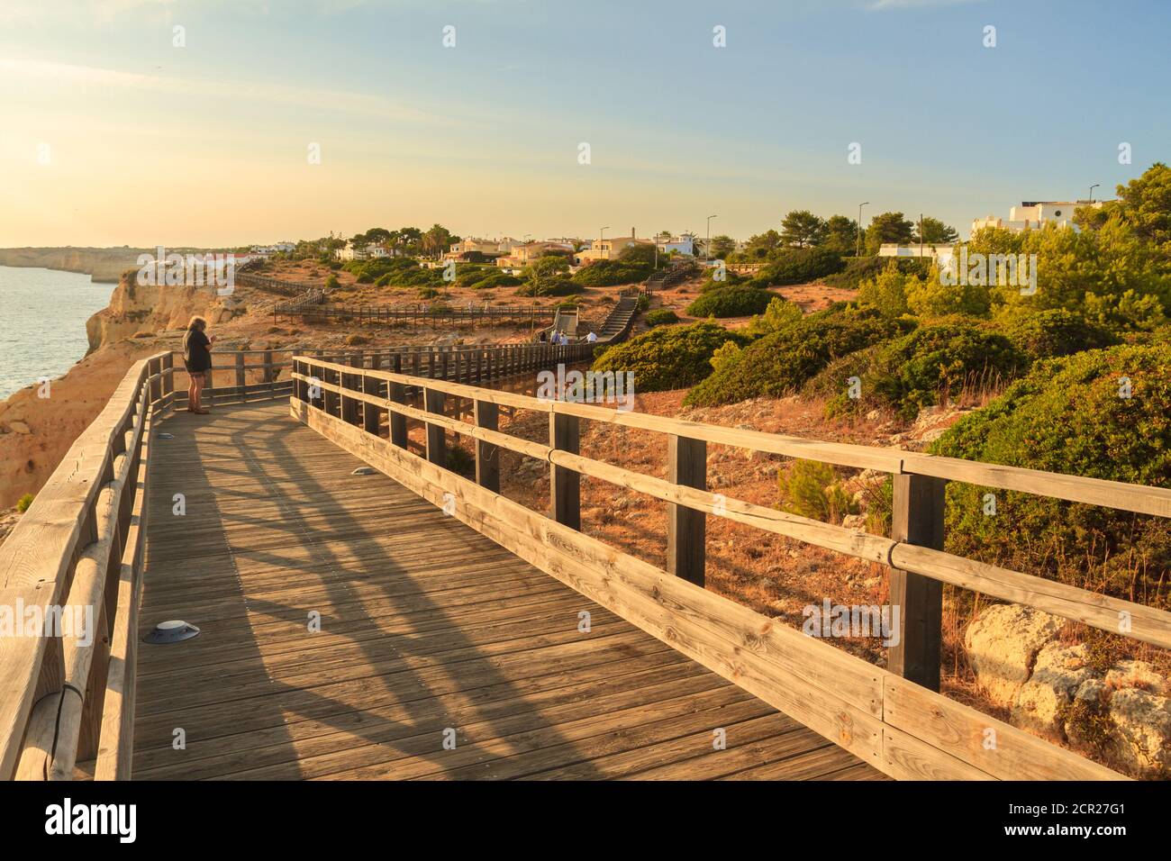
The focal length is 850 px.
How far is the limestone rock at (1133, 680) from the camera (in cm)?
465.2
